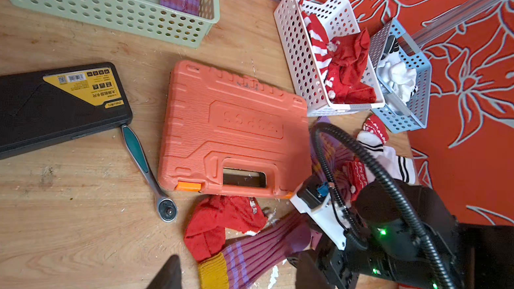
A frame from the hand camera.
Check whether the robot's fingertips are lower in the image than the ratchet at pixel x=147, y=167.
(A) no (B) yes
(B) yes
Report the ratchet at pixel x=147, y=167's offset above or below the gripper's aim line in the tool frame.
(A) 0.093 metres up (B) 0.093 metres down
(B) 0.093 metres down
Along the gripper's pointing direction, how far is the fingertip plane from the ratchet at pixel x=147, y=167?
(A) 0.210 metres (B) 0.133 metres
(A) 0.210 metres
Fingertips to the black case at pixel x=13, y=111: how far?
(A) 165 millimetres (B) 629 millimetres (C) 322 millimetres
(C) 322 millimetres
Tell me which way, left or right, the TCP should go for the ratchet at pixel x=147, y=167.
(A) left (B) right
(A) left
